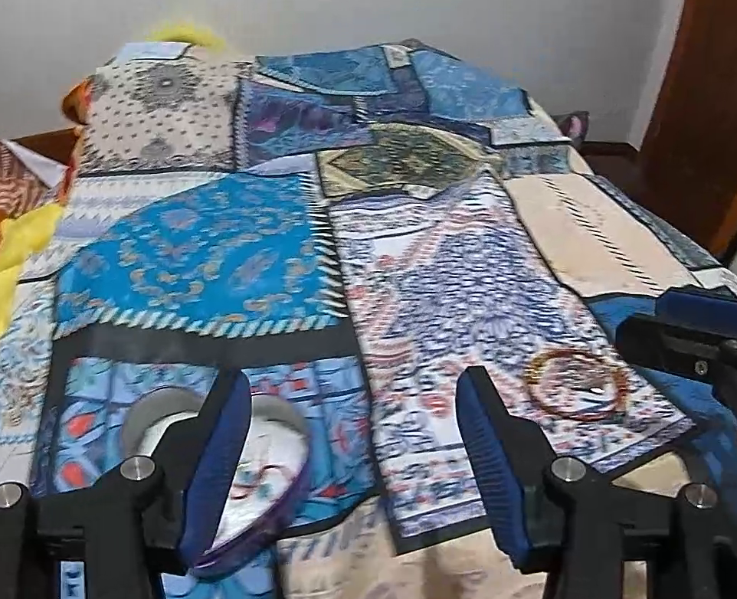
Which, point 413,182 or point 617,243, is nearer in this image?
point 617,243

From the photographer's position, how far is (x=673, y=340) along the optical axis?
0.13 m

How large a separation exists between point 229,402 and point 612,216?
1.526ft

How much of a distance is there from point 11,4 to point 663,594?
1.71 meters

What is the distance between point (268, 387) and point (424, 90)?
663 mm

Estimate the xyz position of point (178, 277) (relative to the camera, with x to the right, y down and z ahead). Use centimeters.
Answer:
(-14.3, -1.5, 33.5)

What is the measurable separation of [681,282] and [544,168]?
0.36 m

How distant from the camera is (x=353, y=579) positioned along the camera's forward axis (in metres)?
0.17

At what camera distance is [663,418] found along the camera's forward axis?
216 millimetres

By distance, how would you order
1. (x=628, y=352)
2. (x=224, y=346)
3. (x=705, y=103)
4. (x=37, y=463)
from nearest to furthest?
1. (x=628, y=352)
2. (x=37, y=463)
3. (x=224, y=346)
4. (x=705, y=103)

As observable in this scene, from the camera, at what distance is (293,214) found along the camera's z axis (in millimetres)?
413

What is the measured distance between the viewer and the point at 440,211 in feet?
1.33

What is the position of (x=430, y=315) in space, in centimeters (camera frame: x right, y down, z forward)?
(3.8, 1.0, 29.3)

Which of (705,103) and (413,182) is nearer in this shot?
(413,182)

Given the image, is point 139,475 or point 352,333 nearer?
point 139,475

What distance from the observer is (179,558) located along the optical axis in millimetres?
61

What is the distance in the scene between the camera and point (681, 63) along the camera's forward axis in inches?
63.01

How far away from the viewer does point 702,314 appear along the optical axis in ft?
0.52

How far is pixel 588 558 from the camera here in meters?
0.06

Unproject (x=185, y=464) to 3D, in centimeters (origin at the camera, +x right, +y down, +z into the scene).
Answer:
(-3.3, 3.1, 7.9)

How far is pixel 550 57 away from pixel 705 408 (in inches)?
72.85

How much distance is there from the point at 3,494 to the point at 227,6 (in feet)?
4.99

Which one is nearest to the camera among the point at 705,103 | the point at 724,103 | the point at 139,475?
the point at 139,475
